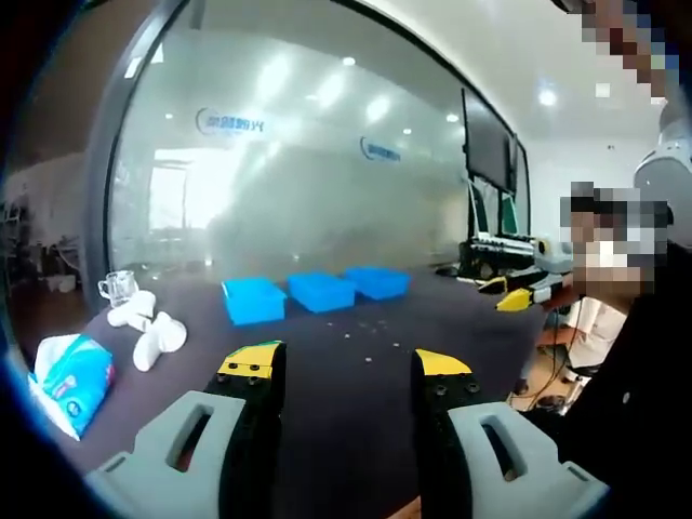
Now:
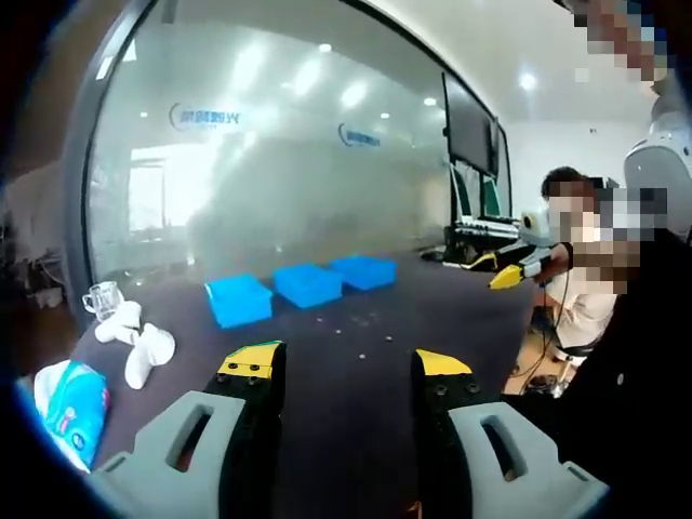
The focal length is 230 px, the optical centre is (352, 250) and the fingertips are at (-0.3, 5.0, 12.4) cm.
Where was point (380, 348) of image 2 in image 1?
[386, 353]
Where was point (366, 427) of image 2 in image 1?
[367, 428]
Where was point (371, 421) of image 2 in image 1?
[370, 420]
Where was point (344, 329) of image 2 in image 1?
[352, 334]
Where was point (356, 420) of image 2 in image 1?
[355, 418]
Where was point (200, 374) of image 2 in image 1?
[208, 367]
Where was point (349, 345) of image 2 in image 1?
[357, 349]
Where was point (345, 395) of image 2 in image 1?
[347, 394]
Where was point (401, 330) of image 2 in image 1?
[409, 338]
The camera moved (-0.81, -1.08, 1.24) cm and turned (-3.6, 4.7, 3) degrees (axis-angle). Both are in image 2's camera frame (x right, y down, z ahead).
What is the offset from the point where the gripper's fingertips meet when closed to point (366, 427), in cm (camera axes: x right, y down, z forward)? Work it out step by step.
Same point in image 1: (367, 428)
Lens distortion: too large to triangulate
Estimated depth ≈ 17.2 cm
Right of the camera ≈ 1.3 cm
Down from the camera ≈ 17.0 cm
Offset = (right, down, depth) - fingertips = (1.3, 17.0, 17.2) - (-0.3, 5.0, 12.4) = (1.6, 12.0, 4.8) cm
Is that point where the fingertips would close? no
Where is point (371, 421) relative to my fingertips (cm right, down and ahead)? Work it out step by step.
Same point in image 1: (370, 420)
Lens distortion: noticeable, but triangulation still works here
Without the rotation = (370, 420) rotated by (3.6, -4.7, -3) degrees = (359, 397)
Disparity in y = 397 - 421 = -24 px
Pixels from centre = 397 - 250 = 147 px
Depth = (focal length × move down - pixels from centre × move ahead) / disparity = (230 × (-1.08) - 147 × 1.24) / (-24) = (-248.4 - 182.28) / (-24) = -430.68 / (-24) = 17.9 cm
Right of the camera ≈ 1.8 cm
Down from the camera ≈ 16.7 cm
Offset = (right, down, depth) - fingertips = (1.8, 16.7, 17.9) - (-0.3, 5.0, 12.4) = (2.1, 11.7, 5.5) cm
Is that point where the fingertips would close? no
